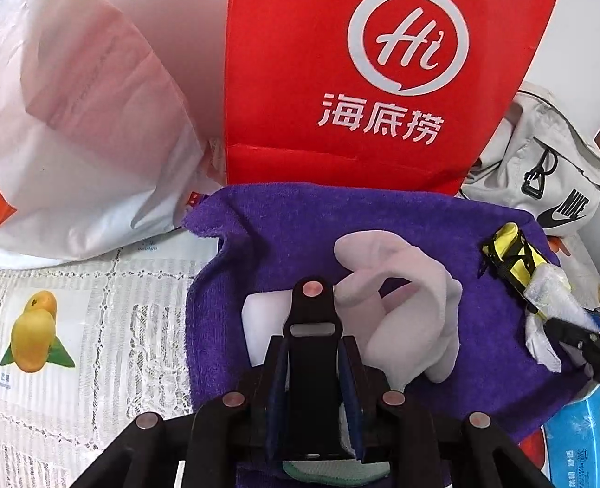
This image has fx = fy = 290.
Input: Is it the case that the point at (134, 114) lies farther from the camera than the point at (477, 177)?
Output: no
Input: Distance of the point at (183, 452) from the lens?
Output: 6.0 centimetres
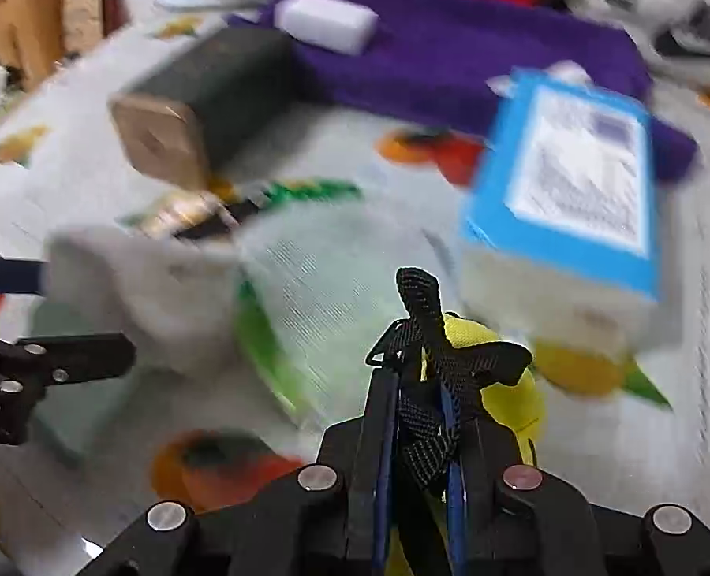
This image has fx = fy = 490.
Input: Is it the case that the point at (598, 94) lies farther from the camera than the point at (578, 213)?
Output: yes
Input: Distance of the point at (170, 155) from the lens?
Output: 29.0 centimetres
